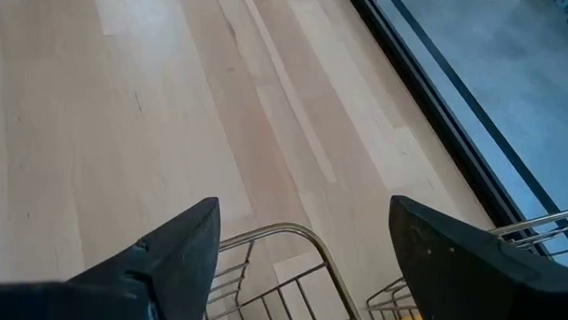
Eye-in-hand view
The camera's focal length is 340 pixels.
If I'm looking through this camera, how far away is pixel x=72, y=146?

292 mm.

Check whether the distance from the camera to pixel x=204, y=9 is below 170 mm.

Nope.

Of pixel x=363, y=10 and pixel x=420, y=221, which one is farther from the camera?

Pixel x=363, y=10.

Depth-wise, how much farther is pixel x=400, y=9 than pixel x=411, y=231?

1925 mm.

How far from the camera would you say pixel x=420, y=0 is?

2115 mm.

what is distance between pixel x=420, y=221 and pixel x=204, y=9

404 mm.

